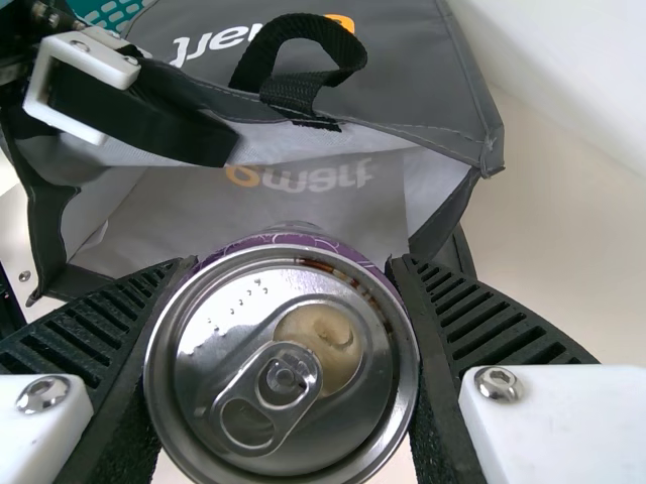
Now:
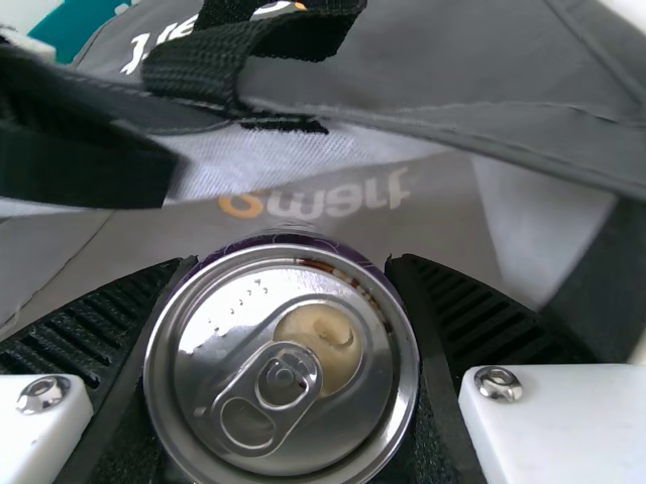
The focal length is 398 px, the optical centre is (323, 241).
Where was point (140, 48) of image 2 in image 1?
[183, 49]
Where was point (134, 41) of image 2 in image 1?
[176, 42]
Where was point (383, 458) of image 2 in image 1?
moved
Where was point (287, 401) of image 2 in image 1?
moved
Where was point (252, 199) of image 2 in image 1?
[251, 172]
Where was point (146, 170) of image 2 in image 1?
[222, 143]
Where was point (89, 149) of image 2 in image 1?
[197, 127]
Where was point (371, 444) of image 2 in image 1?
moved
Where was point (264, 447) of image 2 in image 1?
moved
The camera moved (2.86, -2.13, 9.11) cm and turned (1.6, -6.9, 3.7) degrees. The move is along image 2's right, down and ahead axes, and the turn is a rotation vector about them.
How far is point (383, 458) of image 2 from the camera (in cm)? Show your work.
Match in image 1: it moved, so can't triangulate
Depth ≈ 7.9 cm
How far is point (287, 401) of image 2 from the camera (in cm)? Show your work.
Match in image 1: it moved, so can't triangulate
Depth ≈ 7.9 cm
